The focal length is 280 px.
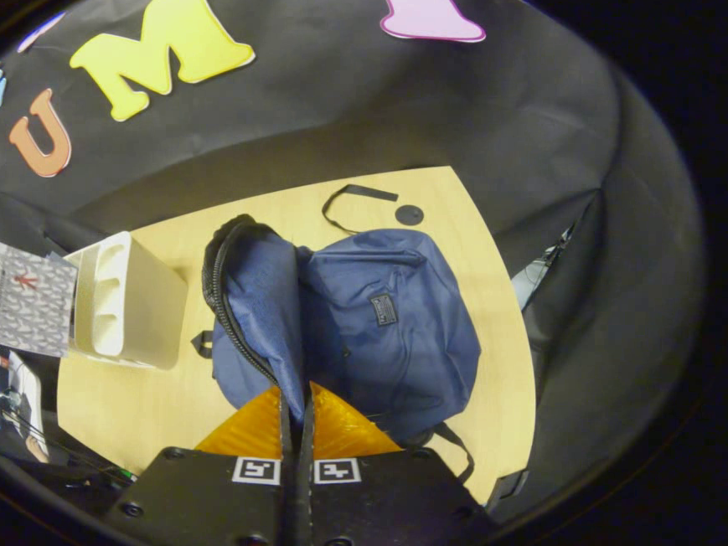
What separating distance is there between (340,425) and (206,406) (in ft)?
1.329

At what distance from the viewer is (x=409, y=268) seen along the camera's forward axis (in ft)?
1.323

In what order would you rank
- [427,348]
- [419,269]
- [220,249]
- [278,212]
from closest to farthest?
[220,249] → [427,348] → [419,269] → [278,212]

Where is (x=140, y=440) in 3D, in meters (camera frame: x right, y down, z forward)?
(-0.424, 0.407, 0.304)

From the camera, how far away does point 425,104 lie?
1.324ft

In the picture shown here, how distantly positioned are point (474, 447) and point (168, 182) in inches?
33.10

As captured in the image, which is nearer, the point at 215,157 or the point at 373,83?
the point at 373,83

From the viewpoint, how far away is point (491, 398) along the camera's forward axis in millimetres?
331

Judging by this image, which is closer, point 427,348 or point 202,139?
point 427,348

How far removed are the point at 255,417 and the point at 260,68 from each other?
525 mm

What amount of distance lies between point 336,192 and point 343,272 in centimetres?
26.2

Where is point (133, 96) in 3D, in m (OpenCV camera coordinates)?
(-0.419, -0.410, 0.270)

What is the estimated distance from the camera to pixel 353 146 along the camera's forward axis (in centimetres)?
49.7

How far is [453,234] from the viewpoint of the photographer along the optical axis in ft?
1.577

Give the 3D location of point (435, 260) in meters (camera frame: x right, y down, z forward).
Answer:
(0.110, -0.022, 0.404)

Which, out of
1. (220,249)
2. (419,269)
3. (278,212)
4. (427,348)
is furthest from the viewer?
(278,212)

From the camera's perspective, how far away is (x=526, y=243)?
0.698 m

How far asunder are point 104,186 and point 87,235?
0.353 m

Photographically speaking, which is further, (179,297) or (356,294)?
(179,297)

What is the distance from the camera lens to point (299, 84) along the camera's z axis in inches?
13.69

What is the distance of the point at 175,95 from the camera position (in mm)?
309

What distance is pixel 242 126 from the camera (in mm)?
406

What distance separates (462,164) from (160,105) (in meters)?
0.658
